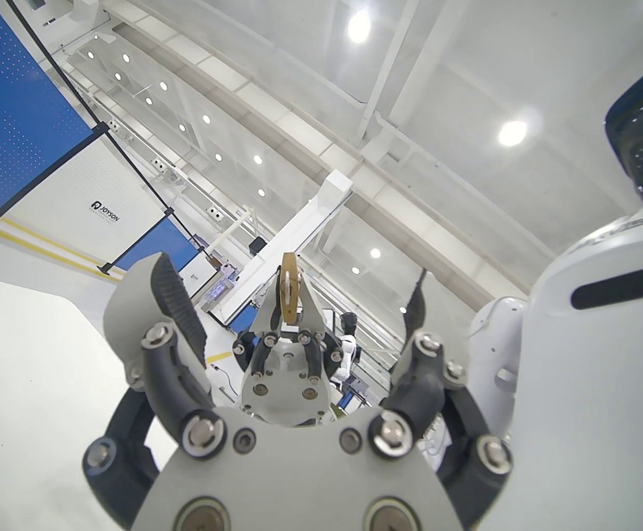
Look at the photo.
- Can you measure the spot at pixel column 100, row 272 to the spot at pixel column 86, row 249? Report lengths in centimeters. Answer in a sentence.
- The real-world distance between the spot at pixel column 100, row 272 and the spot at pixel column 86, row 249 is approximately 32.8 cm.
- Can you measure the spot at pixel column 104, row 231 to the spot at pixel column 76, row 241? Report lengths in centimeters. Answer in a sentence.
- The real-world distance between the spot at pixel column 104, row 231 and the spot at pixel column 76, row 241 is approximately 27.9 cm.
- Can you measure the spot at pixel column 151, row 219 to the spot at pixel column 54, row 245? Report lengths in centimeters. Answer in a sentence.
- The real-world distance between the spot at pixel column 151, row 219 and the spot at pixel column 54, row 245 is approximately 106.0 cm.
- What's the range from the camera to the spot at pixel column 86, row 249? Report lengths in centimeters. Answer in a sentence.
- The spot at pixel column 86, row 249 is at a depth of 251.3 cm.
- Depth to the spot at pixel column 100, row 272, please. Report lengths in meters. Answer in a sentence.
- From the viewpoint of this photo, the spot at pixel column 100, row 272 is 2.710 m away.
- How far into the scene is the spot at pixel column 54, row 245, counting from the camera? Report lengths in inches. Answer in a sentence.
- From the lens, the spot at pixel column 54, row 245 is about 84.3 in away.
